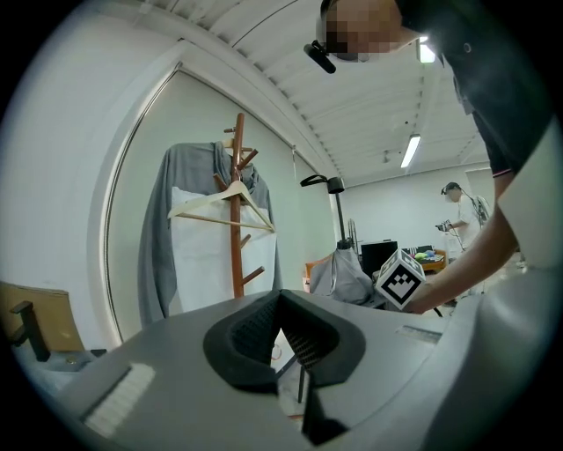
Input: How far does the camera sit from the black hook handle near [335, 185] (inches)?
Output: approx. 10.8 in
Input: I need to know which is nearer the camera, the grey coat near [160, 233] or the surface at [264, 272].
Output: the grey coat near [160, 233]
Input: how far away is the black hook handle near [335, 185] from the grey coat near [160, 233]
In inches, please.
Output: approx. 16.0 in
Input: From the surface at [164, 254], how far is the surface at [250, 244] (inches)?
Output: approx. 11.7 in
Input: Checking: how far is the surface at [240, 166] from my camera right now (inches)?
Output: approx. 17.2 in
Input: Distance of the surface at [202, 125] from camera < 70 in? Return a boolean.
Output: true
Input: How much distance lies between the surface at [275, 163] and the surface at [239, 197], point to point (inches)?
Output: approx. 49.5 in
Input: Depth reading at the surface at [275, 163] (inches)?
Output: approx. 59.4 in
